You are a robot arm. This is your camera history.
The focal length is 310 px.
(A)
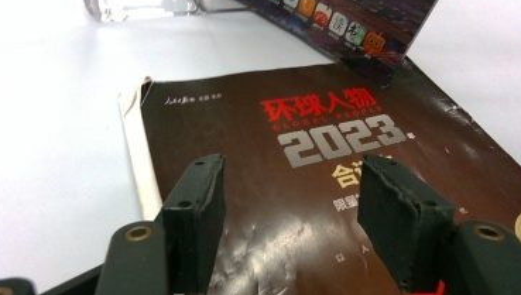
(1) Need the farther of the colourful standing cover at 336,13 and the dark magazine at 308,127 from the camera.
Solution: The colourful standing cover
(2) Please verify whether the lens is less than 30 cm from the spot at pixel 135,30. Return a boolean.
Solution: True
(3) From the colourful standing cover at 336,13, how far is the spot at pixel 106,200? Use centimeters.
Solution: 19.0 cm
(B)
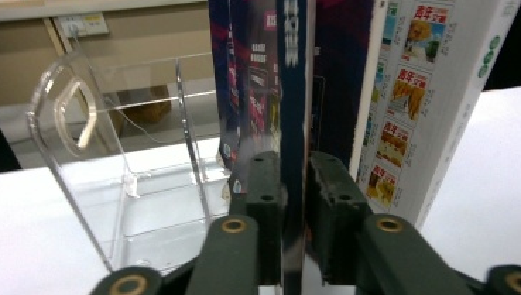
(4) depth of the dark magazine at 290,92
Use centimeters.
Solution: 7.0 cm
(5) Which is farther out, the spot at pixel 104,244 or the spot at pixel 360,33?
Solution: The spot at pixel 104,244
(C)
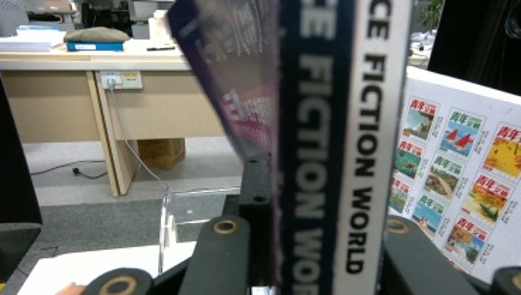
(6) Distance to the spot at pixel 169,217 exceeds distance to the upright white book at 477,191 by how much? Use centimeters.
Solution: 7.3 cm
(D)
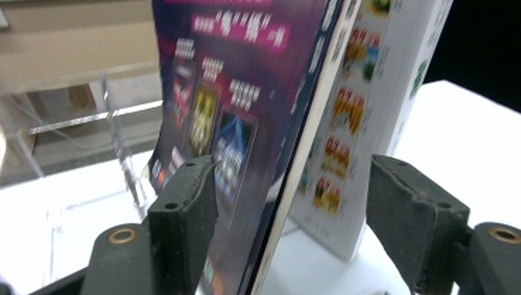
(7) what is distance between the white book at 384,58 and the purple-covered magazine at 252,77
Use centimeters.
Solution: 7.6 cm
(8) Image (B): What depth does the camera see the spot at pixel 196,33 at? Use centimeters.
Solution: 144.1 cm
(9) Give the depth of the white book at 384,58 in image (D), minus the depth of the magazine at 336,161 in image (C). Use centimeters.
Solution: 12.4 cm
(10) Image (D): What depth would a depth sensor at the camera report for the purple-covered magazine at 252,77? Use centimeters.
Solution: 16.1 cm
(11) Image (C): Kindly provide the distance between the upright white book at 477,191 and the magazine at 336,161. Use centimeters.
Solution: 21.9 cm
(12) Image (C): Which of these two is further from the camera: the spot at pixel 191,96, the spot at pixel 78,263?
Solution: The spot at pixel 191,96
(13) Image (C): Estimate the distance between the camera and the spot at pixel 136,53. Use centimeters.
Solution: 143.7 cm
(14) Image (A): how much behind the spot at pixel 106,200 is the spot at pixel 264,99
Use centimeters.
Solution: 5.0 cm
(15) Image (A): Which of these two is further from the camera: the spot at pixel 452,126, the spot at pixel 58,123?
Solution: The spot at pixel 452,126
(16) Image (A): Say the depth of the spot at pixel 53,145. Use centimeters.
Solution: 15.5 cm
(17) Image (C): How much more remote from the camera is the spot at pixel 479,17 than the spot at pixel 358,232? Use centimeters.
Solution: 113.9 cm
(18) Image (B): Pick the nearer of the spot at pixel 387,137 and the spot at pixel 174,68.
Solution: The spot at pixel 387,137
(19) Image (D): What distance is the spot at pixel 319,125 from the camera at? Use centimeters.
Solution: 22.4 cm
